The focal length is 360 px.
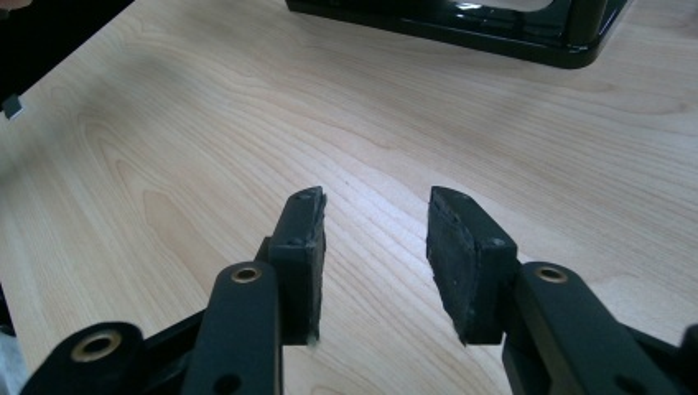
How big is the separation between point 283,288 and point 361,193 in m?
0.15

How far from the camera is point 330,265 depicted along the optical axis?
7.84 inches

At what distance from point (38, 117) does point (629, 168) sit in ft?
1.78

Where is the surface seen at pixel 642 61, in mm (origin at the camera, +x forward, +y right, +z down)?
(201, 166, -77)

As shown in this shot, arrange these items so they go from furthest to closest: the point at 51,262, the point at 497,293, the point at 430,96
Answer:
the point at 51,262, the point at 430,96, the point at 497,293

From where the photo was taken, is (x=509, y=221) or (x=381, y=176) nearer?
(x=509, y=221)

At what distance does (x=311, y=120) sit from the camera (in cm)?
25.9

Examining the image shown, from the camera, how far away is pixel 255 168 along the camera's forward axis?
0.833 ft

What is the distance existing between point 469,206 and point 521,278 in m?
0.02

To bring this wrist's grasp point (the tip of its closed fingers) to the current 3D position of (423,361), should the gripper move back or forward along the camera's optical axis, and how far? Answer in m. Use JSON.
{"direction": "forward", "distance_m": 0.049}

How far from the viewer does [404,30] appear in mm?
273

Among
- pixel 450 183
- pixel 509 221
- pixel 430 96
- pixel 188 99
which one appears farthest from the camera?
pixel 188 99

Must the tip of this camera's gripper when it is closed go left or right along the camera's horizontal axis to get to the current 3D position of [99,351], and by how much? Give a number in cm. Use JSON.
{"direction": "left", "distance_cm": 4.6}

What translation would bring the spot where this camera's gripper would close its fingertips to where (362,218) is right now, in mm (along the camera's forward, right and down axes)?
(95, 0, 6)

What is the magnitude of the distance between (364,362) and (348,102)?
171 millimetres

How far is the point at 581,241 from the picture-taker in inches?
6.51

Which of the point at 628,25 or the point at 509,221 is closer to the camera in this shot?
the point at 509,221

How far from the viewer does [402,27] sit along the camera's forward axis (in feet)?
0.89

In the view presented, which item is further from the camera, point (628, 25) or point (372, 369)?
point (628, 25)

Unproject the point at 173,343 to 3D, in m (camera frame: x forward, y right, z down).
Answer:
(0.063, -0.031, 0.026)

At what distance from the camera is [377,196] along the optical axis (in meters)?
0.21

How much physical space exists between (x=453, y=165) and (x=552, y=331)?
159mm

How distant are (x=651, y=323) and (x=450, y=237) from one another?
12.0cm

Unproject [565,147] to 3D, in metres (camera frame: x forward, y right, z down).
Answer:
(0.190, 0.116, -0.027)

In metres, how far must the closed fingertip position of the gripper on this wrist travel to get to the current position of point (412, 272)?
0.08

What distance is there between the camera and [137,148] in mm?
311

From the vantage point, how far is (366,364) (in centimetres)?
16.8
